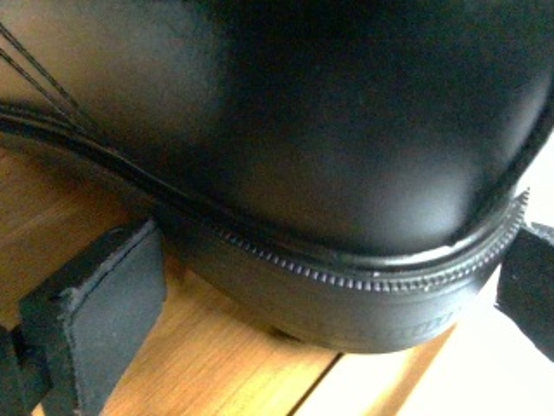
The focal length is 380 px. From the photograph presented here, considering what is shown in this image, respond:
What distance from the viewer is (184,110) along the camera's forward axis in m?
0.08

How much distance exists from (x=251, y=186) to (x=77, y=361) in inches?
1.61

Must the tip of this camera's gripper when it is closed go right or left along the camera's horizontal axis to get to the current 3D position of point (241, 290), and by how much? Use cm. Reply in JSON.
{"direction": "left", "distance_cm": 2.4}

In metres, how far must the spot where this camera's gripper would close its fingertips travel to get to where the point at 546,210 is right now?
0.09

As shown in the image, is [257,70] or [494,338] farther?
[494,338]

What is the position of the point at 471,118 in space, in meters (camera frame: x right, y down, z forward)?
(0.031, -0.014, 0.059)

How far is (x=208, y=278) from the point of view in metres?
0.09

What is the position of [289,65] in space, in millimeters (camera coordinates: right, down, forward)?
(2, -23, 59)

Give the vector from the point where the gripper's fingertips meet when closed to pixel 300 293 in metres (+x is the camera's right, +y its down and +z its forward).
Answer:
(-0.011, 0.010, -0.038)

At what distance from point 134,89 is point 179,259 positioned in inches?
1.61

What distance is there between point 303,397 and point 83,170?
82mm

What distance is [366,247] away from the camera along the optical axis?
0.223ft

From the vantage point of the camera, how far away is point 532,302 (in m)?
0.08

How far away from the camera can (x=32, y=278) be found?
12.1 centimetres

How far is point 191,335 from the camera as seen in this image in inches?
4.34

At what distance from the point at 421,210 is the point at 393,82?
0.078ft

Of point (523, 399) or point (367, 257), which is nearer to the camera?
point (367, 257)

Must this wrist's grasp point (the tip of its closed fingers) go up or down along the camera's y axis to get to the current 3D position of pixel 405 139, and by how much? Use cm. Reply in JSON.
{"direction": "up", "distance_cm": 1.8}

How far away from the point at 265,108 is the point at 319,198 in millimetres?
19

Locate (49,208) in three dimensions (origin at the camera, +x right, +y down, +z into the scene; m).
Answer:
(-0.078, 0.000, 0.133)

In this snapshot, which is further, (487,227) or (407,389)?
(407,389)

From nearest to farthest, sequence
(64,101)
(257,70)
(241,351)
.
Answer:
(257,70)
(64,101)
(241,351)

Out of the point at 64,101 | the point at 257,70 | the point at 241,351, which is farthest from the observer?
the point at 241,351

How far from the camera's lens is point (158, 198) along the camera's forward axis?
0.271ft

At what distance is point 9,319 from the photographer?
0.12 meters

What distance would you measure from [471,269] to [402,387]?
0.169 feet

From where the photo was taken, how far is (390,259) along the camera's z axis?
68mm
